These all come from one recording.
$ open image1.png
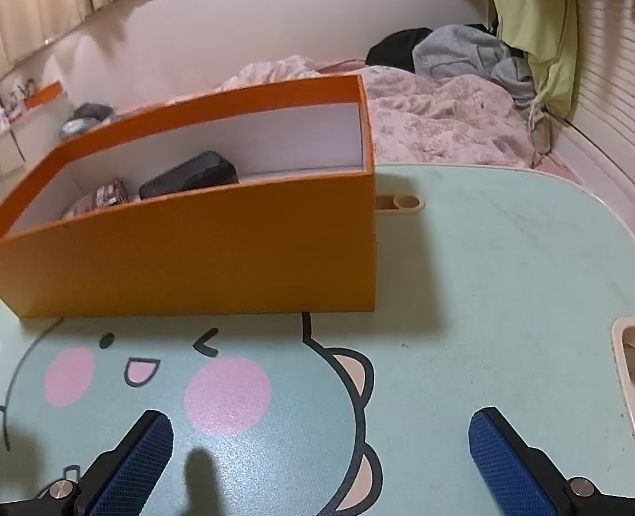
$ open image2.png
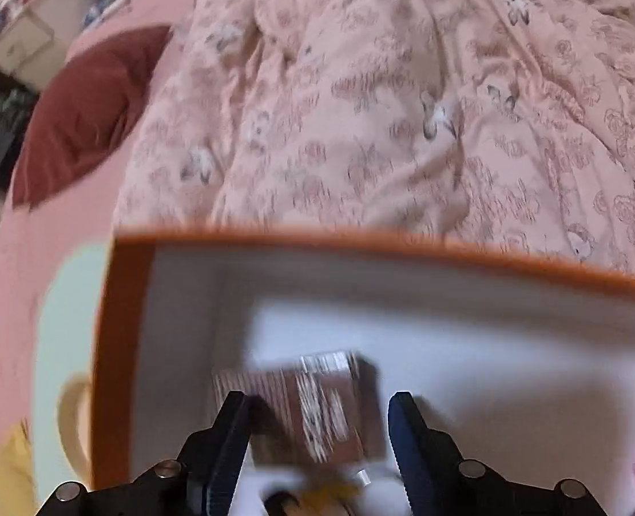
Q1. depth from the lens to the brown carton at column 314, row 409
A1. 11.5 cm

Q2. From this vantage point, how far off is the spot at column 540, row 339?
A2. 11.2 cm

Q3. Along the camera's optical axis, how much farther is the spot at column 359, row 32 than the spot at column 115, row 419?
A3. 21.1 cm

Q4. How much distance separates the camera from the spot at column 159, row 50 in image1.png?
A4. 119.7 cm

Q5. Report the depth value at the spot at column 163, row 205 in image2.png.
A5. 42.8 cm

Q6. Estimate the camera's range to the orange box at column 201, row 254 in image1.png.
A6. 12.8 cm

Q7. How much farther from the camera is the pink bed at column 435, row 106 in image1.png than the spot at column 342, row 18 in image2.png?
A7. 48.5 cm

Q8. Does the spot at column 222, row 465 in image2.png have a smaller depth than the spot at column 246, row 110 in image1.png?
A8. Yes

